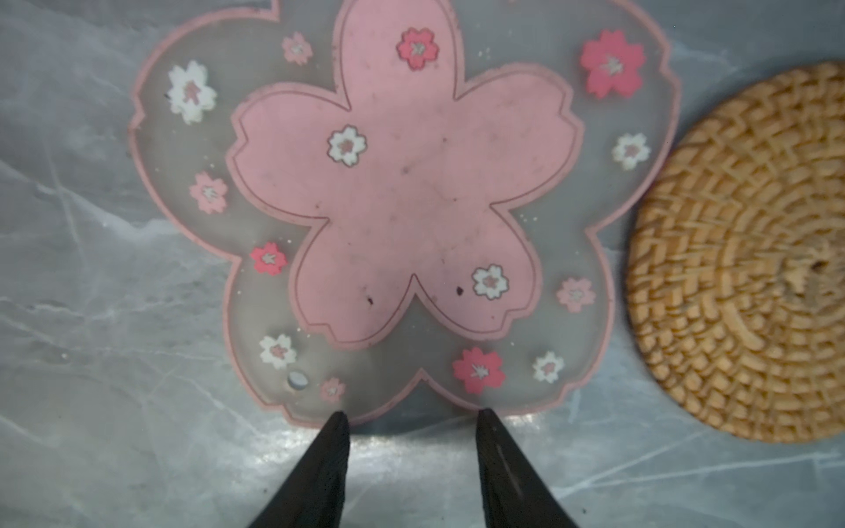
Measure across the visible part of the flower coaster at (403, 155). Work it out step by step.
Actual size ≈ 13.9 cm
Edges: (165, 212), (622, 212)
Size in pixels = 622 - 165 = 457 px
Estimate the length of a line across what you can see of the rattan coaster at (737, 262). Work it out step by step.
Actual size ≈ 9.7 cm
Edges: (736, 97), (736, 434)
Size in pixels = 434 - 97 = 337 px
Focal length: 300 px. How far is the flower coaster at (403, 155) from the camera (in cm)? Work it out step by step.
Distance = focal length · actual size / size in pixels = 300 · 13.9 / 457 = 9.1 cm
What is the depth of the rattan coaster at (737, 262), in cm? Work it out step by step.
Distance = focal length · actual size / size in pixels = 300 · 9.7 / 337 = 8.6 cm
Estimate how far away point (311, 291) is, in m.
0.09
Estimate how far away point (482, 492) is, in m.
0.10
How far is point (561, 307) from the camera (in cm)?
9.4
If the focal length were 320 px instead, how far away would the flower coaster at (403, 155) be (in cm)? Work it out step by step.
Distance = focal length · actual size / size in pixels = 320 · 13.9 / 457 = 9.7 cm
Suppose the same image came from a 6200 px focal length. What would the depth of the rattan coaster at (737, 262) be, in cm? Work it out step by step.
Distance = focal length · actual size / size in pixels = 6200 · 9.7 / 337 = 178.5 cm
